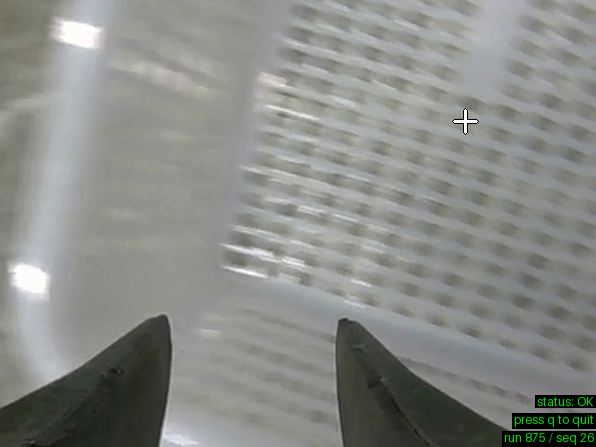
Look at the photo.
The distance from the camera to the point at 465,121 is 0.273 meters.
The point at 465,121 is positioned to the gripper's right.
